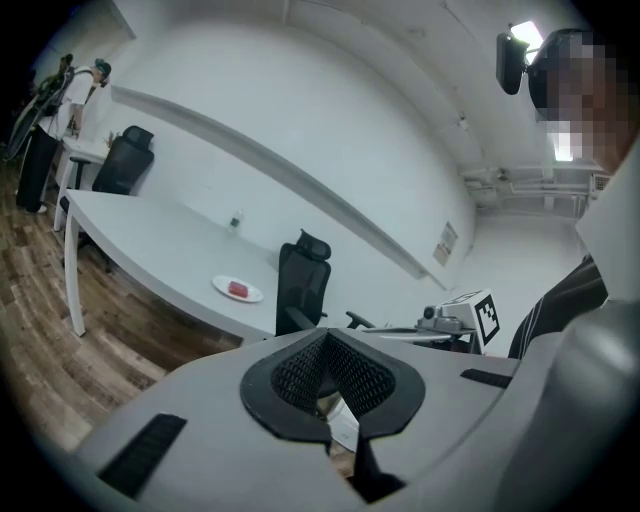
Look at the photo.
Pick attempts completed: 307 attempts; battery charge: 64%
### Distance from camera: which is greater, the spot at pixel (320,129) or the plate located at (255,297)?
The spot at pixel (320,129)

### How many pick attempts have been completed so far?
307 attempts

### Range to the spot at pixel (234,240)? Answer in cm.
Approx. 95 centimetres

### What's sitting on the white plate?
A small red object

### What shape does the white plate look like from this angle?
Oval

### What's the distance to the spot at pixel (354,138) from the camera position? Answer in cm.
Approx. 111 centimetres

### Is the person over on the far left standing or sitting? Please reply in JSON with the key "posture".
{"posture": "standing"}

